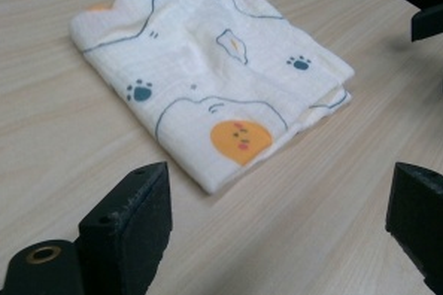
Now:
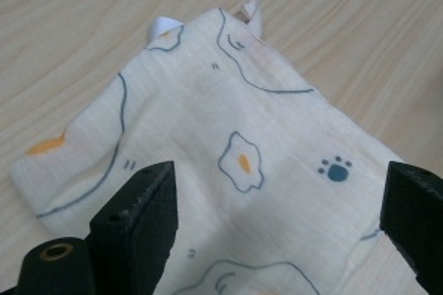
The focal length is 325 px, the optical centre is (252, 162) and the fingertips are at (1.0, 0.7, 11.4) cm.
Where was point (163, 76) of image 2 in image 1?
out of view
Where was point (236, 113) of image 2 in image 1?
[230, 22]
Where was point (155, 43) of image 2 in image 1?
out of view
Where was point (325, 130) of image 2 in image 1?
[293, 40]
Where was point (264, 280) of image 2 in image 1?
[245, 109]
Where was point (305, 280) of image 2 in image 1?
[274, 113]
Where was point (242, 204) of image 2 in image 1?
[232, 63]
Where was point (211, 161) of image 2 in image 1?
[211, 40]
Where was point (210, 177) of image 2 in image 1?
[209, 51]
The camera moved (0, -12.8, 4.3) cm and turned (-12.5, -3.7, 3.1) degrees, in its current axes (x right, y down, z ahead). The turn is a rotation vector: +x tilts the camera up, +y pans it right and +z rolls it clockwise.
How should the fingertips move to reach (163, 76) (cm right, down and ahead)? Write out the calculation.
Same point in image 1: out of view, so can't triangulate
Estimated depth ≈ 16.7 cm
Right of the camera = (x - centre x) · depth / focal length = (163 - 252) · 16.7 / 325 = -4.6 cm
Down from the camera = (y - centre y) · depth / focal length = (76 - 162) · 16.7 / 325 = -4.4 cm
From the fingertips = (right, down, depth) - fingertips = (-4.6, -4.4, 16.7) - (1.0, 0.7, 11.4) = (-5.6, -5.1, 5.3) cm
If I closed now, would that point be between the fingertips? no
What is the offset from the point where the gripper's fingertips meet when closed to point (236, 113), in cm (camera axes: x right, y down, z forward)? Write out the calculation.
Same point in image 1: (230, 22)
Lens distortion: small
Without the rotation = (230, 22) rotated by (12.5, 3.7, -3.1) degrees = (239, -71)
Shift in y = -71 - 113 = -184 px
Pixels from centre = -71 - 162 = -233 px
Depth = (focal length · move down - pixels from centre · move ahead) / shift = (325 · (-12.8) - (-233) · 4.3) / (-184) = (-4160 - (-1001.9)) / (-184) = -3158.1 / (-184) = 17.2 cm
Right of the camera = (x - centre x) · depth / focal length = (236 - 252) · 17.2 / 325 = -0.8 cm
Down from the camera = (y - centre y) · depth / focal length = (113 - 162) · 17.2 / 325 = -2.6 cm
From the fingertips = (right, down, depth) - fingertips = (-0.8, -2.6, 17.2) - (1.0, 0.7, 11.4) = (-1.8, -3.3, 5.8) cm
If I closed now, would that point be between the fingertips? no
